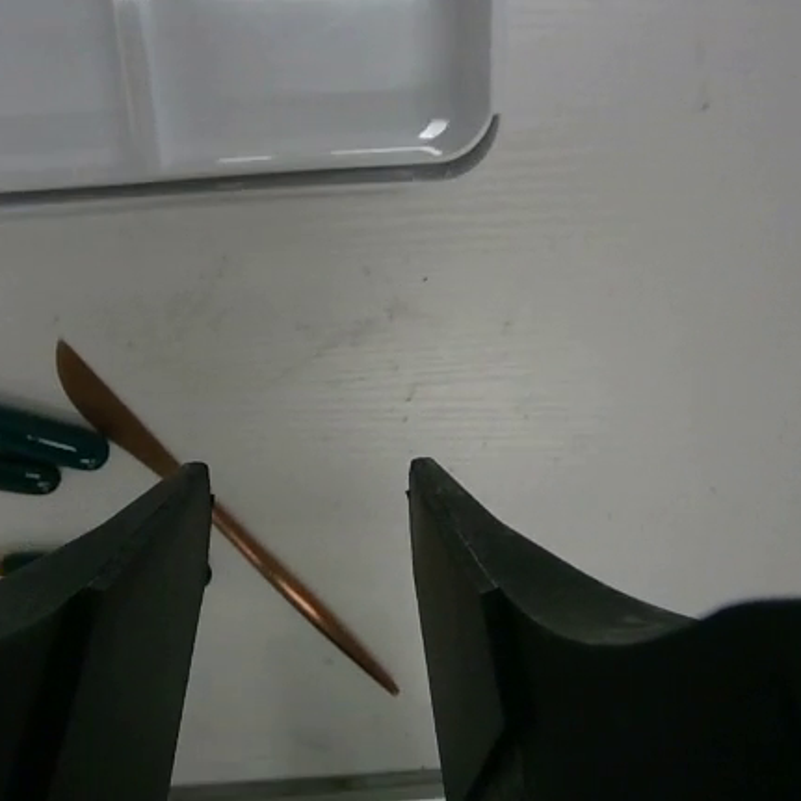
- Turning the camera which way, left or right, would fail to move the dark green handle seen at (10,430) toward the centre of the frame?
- right
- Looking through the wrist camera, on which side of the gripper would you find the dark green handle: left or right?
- left
